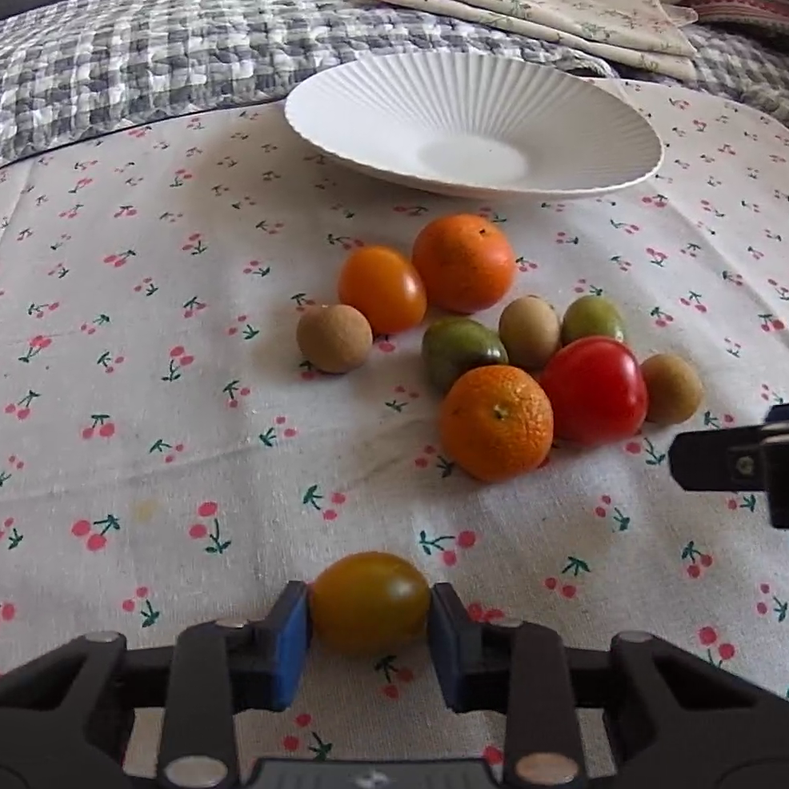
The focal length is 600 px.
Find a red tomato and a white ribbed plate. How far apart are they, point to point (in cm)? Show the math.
Red tomato: pixel (594, 382), depth ≈ 18.8 cm
White ribbed plate: pixel (438, 122), depth ≈ 34.0 cm
Offset across the image ≈ 19.3 cm
Depth offset = 34.0 − 18.8 = 15.2 cm
Total distance = √(offset across the image² + depth offset²) = √(19.3² + 15.2²) = 24.6 cm
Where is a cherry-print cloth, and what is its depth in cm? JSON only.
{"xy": [42, 414], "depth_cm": 21.7}
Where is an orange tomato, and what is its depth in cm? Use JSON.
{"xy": [380, 285], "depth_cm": 22.4}
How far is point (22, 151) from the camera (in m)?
0.344
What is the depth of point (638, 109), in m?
0.378
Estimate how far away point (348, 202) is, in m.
0.295
